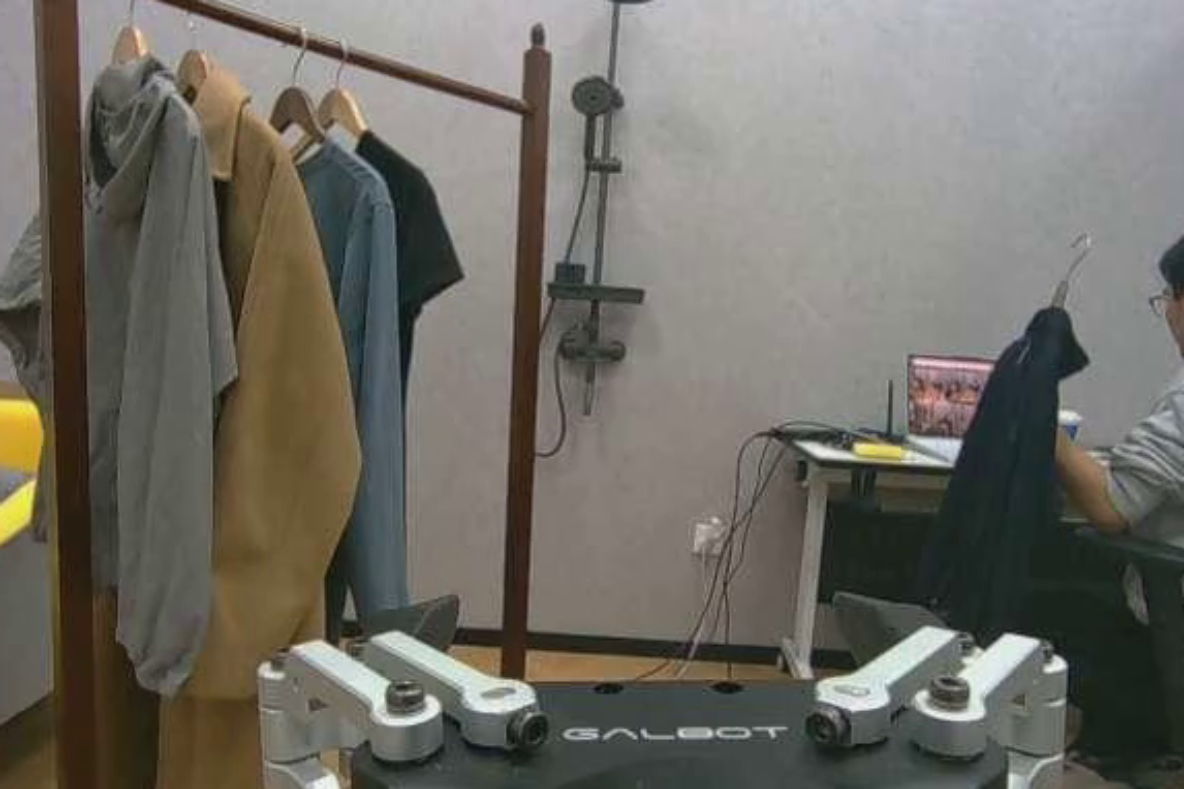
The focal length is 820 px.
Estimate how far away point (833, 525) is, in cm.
218.4
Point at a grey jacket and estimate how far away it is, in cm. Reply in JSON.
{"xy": [156, 290], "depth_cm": 87.4}
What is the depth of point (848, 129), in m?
2.267
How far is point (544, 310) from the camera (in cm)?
231.7
